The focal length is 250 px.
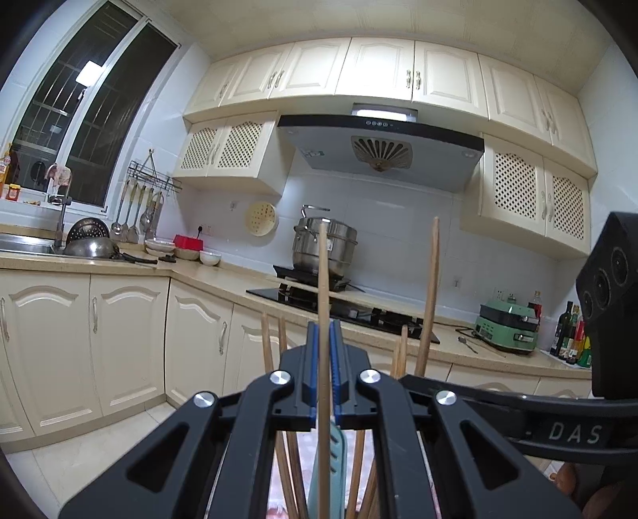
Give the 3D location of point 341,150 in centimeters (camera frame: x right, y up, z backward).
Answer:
(9.9, 59.1, -114.1)

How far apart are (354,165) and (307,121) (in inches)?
16.83

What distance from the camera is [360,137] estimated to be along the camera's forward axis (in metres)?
0.987

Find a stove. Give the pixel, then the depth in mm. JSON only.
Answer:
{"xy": [342, 307], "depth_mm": 905}

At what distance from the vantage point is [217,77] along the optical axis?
122.4cm

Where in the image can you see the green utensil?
[335,458]

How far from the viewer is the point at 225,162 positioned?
126.7cm

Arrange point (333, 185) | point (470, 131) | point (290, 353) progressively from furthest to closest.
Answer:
point (333, 185), point (470, 131), point (290, 353)

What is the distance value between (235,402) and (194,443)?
0.027 metres

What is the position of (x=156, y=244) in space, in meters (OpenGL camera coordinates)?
(-1.024, 0.139, -1.273)

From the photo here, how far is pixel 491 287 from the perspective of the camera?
1117mm

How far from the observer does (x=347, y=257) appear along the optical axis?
1.100 metres

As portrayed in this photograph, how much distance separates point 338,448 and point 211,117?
1.799 meters

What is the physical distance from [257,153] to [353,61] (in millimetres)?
735

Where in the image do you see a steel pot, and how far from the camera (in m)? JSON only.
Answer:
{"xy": [341, 250], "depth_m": 1.059}

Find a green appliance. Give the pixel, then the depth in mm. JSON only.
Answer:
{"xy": [509, 327], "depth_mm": 730}

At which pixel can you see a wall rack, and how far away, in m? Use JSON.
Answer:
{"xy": [153, 177], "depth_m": 1.257}

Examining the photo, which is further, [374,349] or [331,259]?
[331,259]

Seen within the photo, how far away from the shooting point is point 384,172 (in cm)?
125.7

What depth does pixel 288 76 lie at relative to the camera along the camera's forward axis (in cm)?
104.8

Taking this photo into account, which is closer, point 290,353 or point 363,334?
point 290,353

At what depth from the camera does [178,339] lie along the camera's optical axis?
0.983 meters
